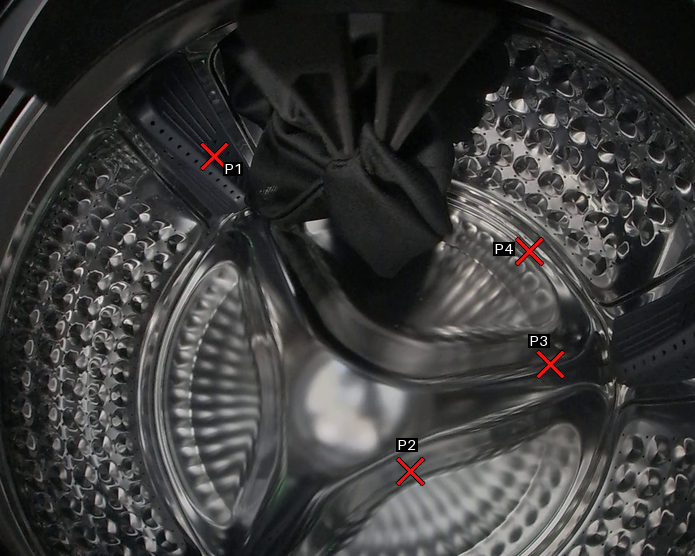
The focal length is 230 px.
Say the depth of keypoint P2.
123 mm
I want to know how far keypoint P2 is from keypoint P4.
234 mm
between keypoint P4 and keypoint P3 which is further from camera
Keypoint P4
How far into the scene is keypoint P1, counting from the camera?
177 mm
